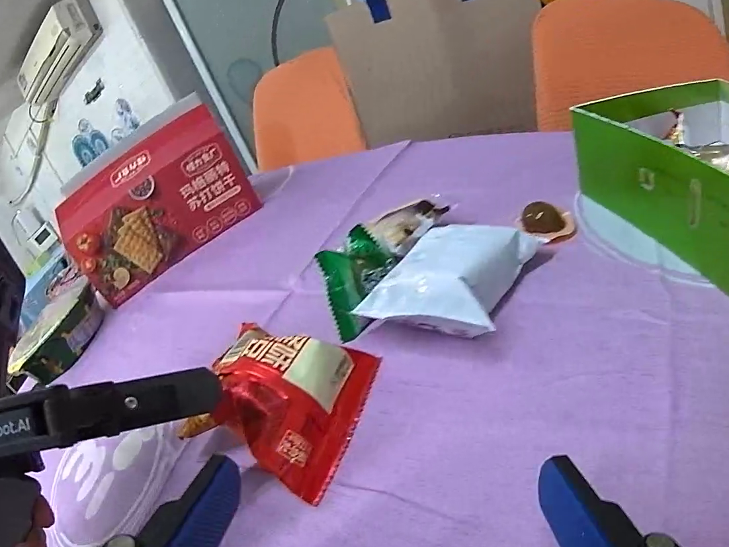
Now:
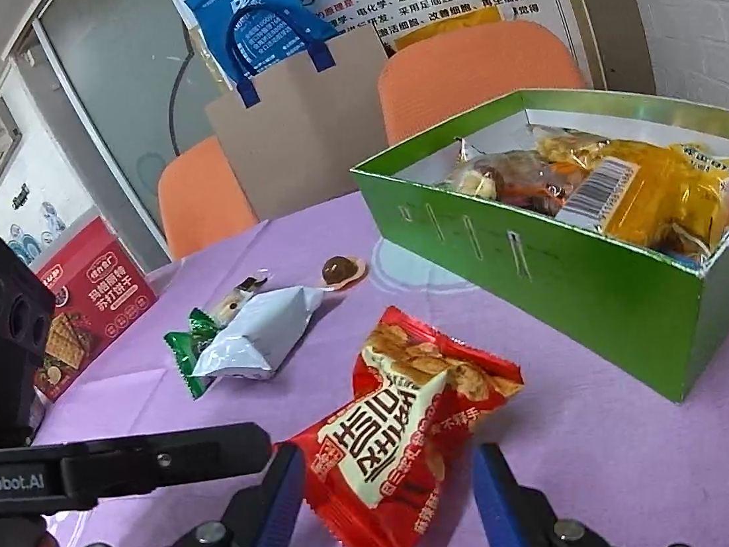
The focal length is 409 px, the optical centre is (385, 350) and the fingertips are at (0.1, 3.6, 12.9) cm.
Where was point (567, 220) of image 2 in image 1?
out of view
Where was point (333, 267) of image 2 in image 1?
[538, 213]
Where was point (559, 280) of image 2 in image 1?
out of view
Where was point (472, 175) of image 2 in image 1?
out of view
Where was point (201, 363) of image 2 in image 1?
[374, 299]
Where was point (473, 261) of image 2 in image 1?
[726, 259]
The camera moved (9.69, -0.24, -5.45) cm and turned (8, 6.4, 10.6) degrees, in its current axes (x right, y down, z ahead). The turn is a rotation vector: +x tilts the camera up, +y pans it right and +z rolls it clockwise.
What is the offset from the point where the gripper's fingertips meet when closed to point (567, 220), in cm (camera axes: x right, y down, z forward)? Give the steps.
In image 1: out of view, so can't triangulate
Depth by eye ≈ 15.6 cm
Right of the camera ≈ 7.8 cm
Down from the camera ≈ -5.6 cm
From the fingertips = (right, down, depth) - fingertips = (7.8, -5.6, 15.6) - (0.1, 3.6, 12.9) = (7.7, -9.2, 2.7) cm
Between the fingers? no
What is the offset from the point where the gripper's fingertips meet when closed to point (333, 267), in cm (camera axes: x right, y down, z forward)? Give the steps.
In image 1: (538, 213)
Lens distortion: too large to triangulate
Depth by eye ≈ 31.4 cm
Right of the camera ≈ -4.1 cm
Down from the camera ≈ -6.5 cm
From the fingertips = (right, down, depth) - fingertips = (-4.1, -6.5, 31.4) - (0.1, 3.6, 12.9) = (-4.2, -10.1, 18.5) cm
Between the fingers? no
